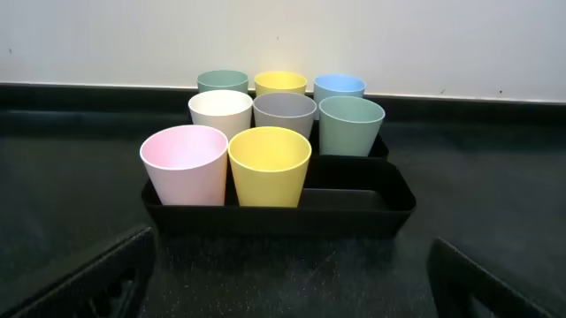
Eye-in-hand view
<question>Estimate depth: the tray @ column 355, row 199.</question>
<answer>It's 33 centimeters away.</answer>
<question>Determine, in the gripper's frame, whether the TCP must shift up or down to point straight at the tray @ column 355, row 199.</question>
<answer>You'd move down.</answer>
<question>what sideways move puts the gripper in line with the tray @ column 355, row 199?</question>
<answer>8 centimeters right, roughly.</answer>
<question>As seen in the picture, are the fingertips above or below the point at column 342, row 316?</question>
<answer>In the picture, the fingertips are above the point at column 342, row 316.</answer>
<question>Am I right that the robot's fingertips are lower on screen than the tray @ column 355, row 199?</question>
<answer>Yes.</answer>
